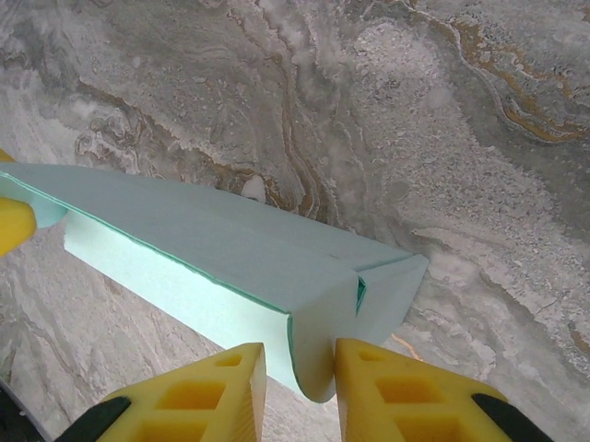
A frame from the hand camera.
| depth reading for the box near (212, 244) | 12.2 centimetres |
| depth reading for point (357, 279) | 11.6 centimetres |
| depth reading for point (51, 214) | 16.3 centimetres |
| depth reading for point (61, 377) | 34.4 centimetres |
